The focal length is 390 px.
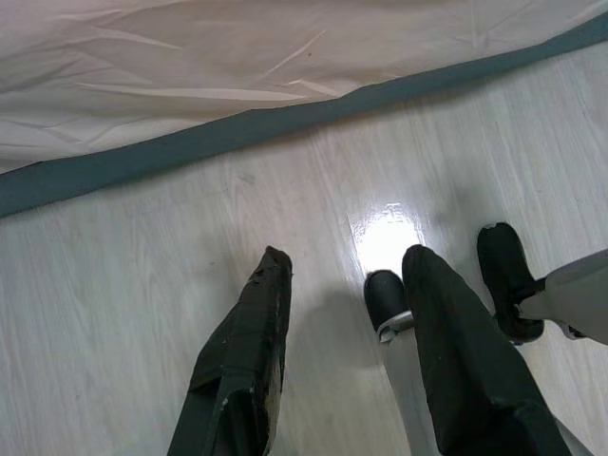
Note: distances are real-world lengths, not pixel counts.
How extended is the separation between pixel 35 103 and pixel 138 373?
46.9 cm

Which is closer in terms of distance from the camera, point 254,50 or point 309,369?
point 254,50

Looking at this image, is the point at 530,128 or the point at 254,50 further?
the point at 530,128

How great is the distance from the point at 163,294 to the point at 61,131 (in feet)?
1.167

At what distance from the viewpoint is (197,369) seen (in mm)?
67

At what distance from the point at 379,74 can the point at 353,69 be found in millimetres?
37

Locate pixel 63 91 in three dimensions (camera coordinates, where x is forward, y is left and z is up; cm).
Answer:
(34.1, 21.4, 12.1)

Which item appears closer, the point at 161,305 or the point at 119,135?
the point at 119,135

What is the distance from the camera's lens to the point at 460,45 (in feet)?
1.362

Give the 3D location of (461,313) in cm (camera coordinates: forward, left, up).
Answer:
(7.5, -3.0, -1.6)

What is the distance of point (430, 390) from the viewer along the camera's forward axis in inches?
3.32

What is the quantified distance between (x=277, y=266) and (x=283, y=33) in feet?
0.979

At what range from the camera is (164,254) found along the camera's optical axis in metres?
0.661

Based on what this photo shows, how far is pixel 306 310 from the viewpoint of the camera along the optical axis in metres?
0.644

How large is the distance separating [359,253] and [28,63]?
1.603 ft

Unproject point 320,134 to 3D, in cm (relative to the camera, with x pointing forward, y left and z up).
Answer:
(65.2, -2.4, 15.8)

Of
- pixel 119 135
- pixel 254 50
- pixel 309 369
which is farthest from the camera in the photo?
pixel 309 369

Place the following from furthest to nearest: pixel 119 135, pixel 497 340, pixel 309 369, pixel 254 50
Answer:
pixel 309 369 > pixel 119 135 > pixel 254 50 > pixel 497 340

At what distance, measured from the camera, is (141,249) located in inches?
26.04

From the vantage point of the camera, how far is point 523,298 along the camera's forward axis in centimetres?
55.9

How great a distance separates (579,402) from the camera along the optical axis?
624 millimetres

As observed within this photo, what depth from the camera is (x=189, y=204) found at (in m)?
0.660

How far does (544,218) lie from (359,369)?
1.300ft
